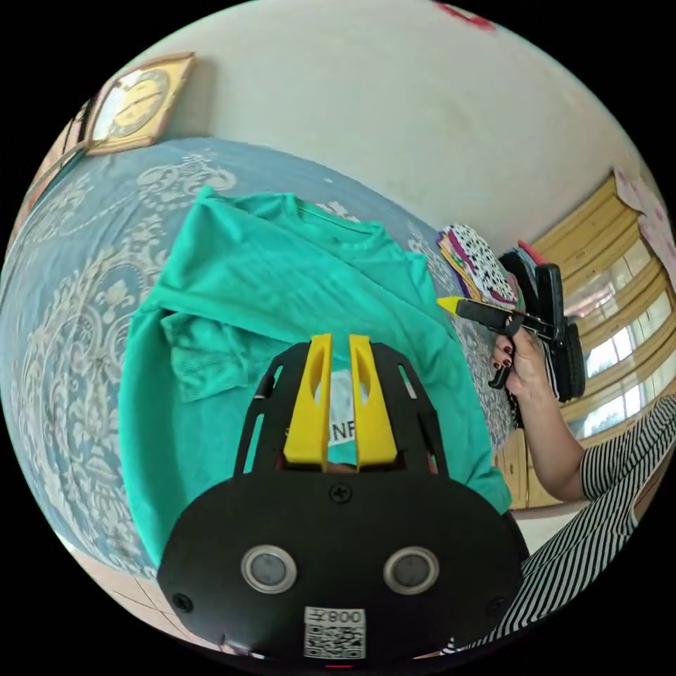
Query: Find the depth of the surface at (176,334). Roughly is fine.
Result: Roughly 0.24 metres.
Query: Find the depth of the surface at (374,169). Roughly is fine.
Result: Roughly 0.86 metres.
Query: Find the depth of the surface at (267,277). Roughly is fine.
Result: Roughly 0.38 metres.
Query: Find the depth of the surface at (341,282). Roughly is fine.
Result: Roughly 0.46 metres.
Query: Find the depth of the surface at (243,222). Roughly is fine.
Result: Roughly 0.38 metres.
